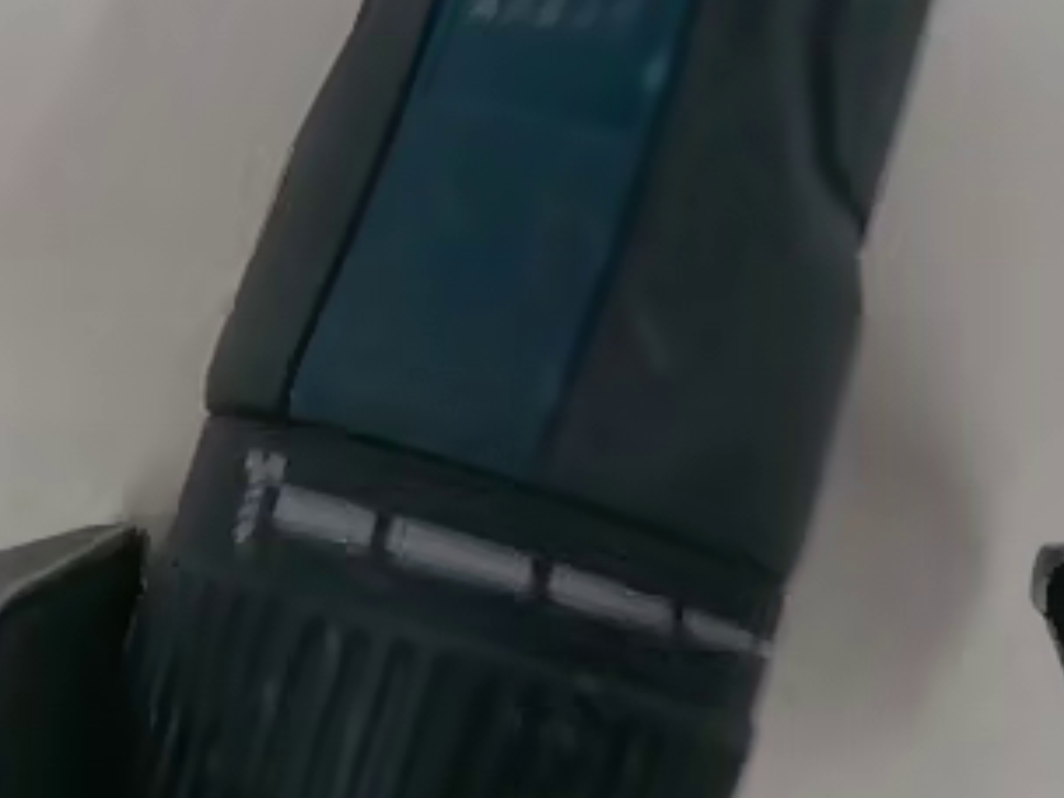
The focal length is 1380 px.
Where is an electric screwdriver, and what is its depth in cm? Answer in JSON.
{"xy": [470, 568], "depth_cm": 7.7}
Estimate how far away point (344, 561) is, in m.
0.078
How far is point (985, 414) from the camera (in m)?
0.103
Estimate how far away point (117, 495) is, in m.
0.102
